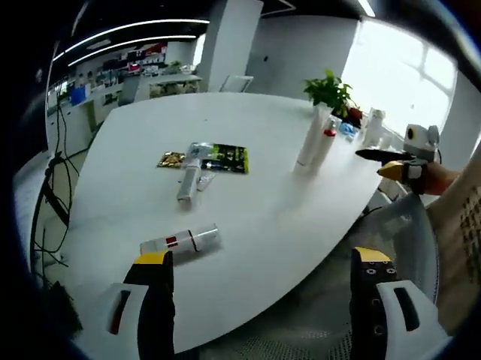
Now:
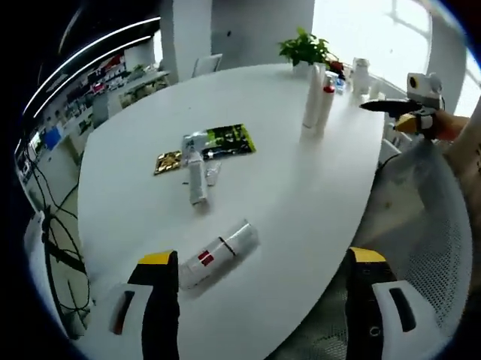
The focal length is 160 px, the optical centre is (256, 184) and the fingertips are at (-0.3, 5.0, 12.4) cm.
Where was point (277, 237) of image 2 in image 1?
[239, 248]
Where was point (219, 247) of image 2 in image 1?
[186, 239]
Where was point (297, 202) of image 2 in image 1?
[268, 226]
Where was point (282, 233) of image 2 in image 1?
[244, 246]
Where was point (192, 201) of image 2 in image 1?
[178, 197]
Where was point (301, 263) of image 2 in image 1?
[252, 276]
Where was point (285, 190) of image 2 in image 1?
[261, 212]
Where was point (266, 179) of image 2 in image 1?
[248, 199]
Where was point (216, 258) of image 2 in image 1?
[179, 245]
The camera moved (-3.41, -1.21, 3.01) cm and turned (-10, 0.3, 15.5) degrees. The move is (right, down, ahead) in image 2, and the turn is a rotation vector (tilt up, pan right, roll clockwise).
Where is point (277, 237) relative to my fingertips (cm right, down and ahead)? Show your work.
In image 1: (239, 248)
Lens distortion: small
With the camera's turn undone = (239, 248) rotated by (10, -0.3, -15.5) degrees = (252, 220)
Parallax in x = 252 - 277 = -25 px
Pixels from centre = 252 - 256 = -4 px
Depth = (focal length · move right - pixels from centre · move ahead) / parallax = (160 · (-3.41) - (-4) · 3.01) / (-25) = (-545.6 - (-12.04)) / (-25) = -533.56 / (-25) = 21.3 cm
Right of the camera ≈ 3.0 cm
Down from the camera ≈ 7.5 cm
From the fingertips = (right, down, depth) - fingertips = (3.0, 7.5, 21.3) - (-0.3, 5.0, 12.4) = (3.3, 2.5, 8.9) cm
Is that point where the fingertips would close? no
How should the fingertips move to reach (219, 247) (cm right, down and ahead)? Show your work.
In image 1: (186, 239)
Lens distortion: too large to triangulate
Estimated depth ≈ 17.1 cm
Right of the camera ≈ -4.2 cm
Down from the camera ≈ 7.4 cm
From the fingertips = (right, down, depth) - fingertips = (-4.2, 7.4, 17.1) - (-0.3, 5.0, 12.4) = (-3.9, 2.4, 4.7) cm
Is that point where the fingertips would close? no
